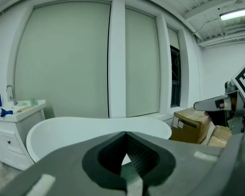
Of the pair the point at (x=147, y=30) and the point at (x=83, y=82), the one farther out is the point at (x=147, y=30).
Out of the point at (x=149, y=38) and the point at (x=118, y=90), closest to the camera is the point at (x=118, y=90).
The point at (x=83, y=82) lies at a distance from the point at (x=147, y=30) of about 57.3 inches.
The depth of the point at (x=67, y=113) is 35.3 inches.
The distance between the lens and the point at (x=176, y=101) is 70.6 inches.
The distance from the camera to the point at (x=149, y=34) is 44.6 inches.
